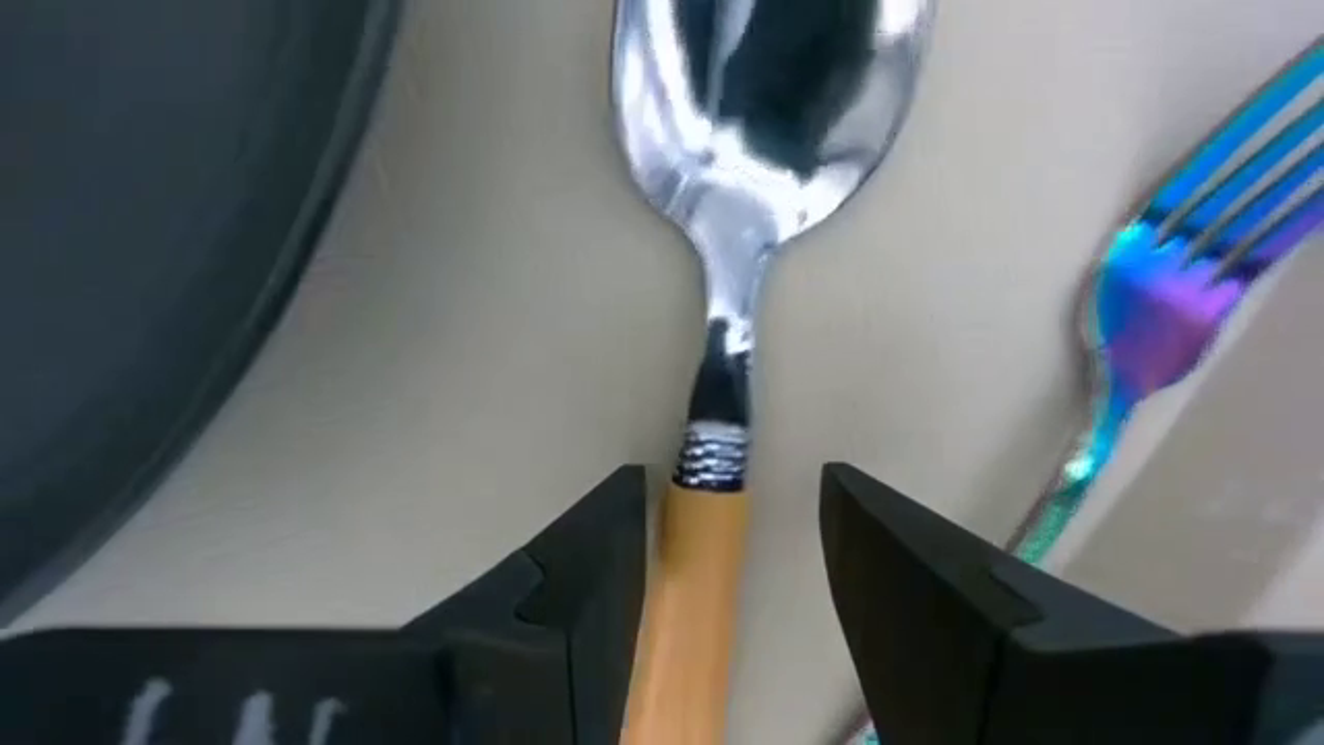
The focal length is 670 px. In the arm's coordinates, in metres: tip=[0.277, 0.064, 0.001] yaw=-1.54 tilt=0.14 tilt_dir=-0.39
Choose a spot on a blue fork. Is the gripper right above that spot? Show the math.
Blue fork: pixel (1128, 352)
Going straight down, the gripper lands at: (726, 488)
Gap right in the picture ≈ 0.069 m
Gap up in the picture ≈ 0.022 m
Picture right, in the arm's axes = (cos(yaw), sin(yaw)) = (cos(-1.54), sin(-1.54)) = (0.031, -1.000)
Picture up, in the arm's axes = (-sin(yaw), cos(yaw)) = (1.000, 0.031)
Move = gap right × picture right + gap up × picture up = 0.069 × (0.031, -1.000) + 0.022 × (1.000, 0.031) = (0.024, -0.068) m
Target = tip + move = (0.277, 0.064) + (0.024, -0.068) = (0.301, -0.004) m
Length of the move = √(0.024² + (-0.068)²) = 0.072 m
Lined up (within 0.02 m)? 0.072 ≥ 0.02, so no
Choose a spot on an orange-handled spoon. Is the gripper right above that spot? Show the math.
Orange-handled spoon: pixel (756, 125)
Going straight down, the gripper lands at: (726, 488)
Gap right in the picture ≈ 0.005 m
Gap up in the picture ≈ 0.057 m
Picture right, in the arm's axes = (cos(yaw), sin(yaw)) = (cos(-1.54), sin(-1.54)) = (0.031, -1.000)
Picture up, in the arm's axes = (-sin(yaw), cos(yaw)) = (1.000, 0.031)
Move = gap right × picture right + gap up × picture up = 0.005 × (0.031, -1.000) + 0.057 × (1.000, 0.031) = (0.057, -0.003) m
Target = tip + move = (0.277, 0.064) + (0.057, -0.003) = (0.334, 0.061) m
Length of the move = √(0.057² + (-0.003)²) = 0.057 m
Lined up (within 0.02 m)? 0.057 ≥ 0.02, so no
